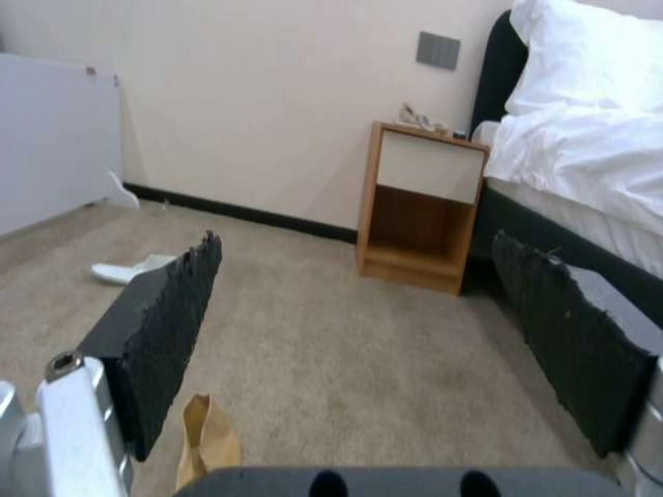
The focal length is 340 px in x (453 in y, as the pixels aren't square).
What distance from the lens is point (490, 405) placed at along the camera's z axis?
0.814 meters

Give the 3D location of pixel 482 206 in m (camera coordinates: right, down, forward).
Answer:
(0.558, -0.113, 1.256)

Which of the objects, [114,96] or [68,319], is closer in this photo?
[68,319]

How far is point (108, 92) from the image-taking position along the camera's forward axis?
1411 millimetres

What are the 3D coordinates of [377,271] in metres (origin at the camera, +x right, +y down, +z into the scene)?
(0.174, 0.073, 1.319)

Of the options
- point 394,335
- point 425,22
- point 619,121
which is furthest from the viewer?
point 425,22

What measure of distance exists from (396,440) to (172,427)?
43.0cm

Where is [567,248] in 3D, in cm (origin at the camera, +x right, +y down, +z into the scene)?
(58.2, 0.4, 83.2)

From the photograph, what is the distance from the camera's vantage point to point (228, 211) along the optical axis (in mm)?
1592

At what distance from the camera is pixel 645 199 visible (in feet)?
2.004

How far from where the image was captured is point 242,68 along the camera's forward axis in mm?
1452

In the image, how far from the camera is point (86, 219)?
128.5 centimetres

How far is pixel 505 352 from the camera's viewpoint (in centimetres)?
102.8

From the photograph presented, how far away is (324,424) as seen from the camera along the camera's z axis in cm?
67.6

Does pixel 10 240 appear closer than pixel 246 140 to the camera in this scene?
Yes

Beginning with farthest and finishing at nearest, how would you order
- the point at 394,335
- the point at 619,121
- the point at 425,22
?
1. the point at 425,22
2. the point at 394,335
3. the point at 619,121

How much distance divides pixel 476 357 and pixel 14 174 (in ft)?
4.812

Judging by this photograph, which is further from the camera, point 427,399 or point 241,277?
point 241,277

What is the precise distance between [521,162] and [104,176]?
1604 mm

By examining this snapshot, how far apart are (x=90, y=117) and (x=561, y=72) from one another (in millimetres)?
1769

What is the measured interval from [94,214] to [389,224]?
122.6 cm

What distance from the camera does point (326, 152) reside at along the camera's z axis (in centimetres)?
152.9

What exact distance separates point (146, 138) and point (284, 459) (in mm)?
1377
